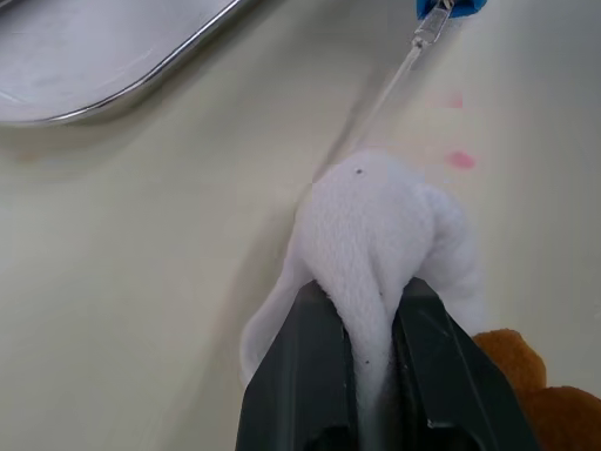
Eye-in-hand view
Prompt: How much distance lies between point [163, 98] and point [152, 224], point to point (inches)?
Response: 2.6 in

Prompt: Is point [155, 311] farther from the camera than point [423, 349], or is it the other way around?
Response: Point [155, 311]

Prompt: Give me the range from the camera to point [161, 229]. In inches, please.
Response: 6.0 in

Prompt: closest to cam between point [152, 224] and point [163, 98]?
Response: Point [152, 224]

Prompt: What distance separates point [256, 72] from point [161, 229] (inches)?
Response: 3.3 in

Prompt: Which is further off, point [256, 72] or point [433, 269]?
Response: Point [256, 72]

